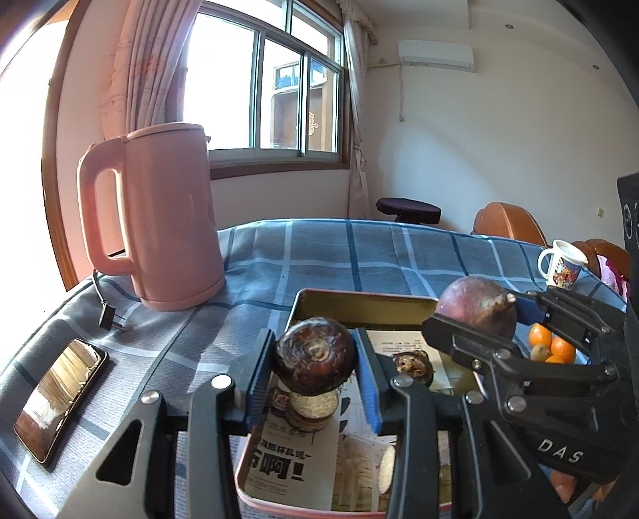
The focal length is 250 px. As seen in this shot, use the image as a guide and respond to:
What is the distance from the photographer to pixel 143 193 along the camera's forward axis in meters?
0.217

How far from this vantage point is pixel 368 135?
2.285 metres

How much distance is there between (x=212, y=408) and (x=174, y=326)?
0.717 ft

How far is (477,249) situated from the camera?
0.400 meters

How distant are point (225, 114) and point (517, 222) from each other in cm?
176.6

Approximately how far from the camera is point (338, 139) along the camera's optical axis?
2.065 m

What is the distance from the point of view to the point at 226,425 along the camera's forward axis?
6.3cm

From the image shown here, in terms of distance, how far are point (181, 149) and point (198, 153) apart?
1.10 inches

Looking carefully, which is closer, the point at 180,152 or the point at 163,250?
the point at 180,152

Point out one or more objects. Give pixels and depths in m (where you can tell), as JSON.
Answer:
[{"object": "dark brown round fruit", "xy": [314, 355], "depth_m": 0.098}, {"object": "printed mug", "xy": [563, 266]}, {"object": "blue checked tablecloth", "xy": [360, 256], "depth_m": 0.379}, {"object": "pink kettle", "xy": [160, 224], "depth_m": 0.241}, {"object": "metal tin tray", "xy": [360, 306], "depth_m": 0.247}, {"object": "phone", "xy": [60, 399]}]

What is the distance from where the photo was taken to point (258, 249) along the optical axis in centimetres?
38.9

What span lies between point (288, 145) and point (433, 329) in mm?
1810

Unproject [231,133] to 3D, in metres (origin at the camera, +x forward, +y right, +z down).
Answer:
(1.157, -0.456, -0.783)

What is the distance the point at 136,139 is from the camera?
0.184m

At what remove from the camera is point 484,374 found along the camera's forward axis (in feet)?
0.255

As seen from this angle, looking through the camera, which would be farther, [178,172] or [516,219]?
[516,219]

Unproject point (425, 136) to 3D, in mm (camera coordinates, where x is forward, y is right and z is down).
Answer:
(1994, 1140, -1380)

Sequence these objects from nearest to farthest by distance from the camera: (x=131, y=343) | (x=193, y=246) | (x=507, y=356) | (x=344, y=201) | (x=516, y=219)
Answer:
(x=507, y=356) → (x=131, y=343) → (x=193, y=246) → (x=516, y=219) → (x=344, y=201)
